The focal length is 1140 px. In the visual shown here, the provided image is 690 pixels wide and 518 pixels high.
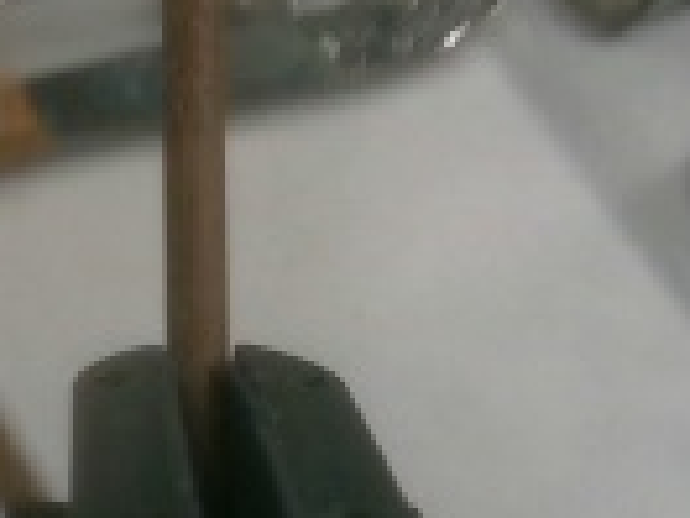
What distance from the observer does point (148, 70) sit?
0.593 feet

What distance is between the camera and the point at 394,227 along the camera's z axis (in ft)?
0.64

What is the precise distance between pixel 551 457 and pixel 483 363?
1.8 cm

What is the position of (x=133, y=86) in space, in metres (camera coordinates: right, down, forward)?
(-0.033, -0.027, 0.178)

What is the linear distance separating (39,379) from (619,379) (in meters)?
0.10

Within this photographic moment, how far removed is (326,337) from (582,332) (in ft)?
0.16

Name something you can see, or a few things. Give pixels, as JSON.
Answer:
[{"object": "thin brown chopstick", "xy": [185, 49]}]

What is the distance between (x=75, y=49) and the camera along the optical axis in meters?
0.18

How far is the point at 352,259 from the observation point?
187 mm

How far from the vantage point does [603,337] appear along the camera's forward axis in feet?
0.66

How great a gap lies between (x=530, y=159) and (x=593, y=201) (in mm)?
13

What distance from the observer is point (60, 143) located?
16.6 cm

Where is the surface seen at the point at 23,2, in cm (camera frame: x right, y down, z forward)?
(-5.3, -4.2, 18.5)

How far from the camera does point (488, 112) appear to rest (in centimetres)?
22.1

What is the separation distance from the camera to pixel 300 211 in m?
0.19
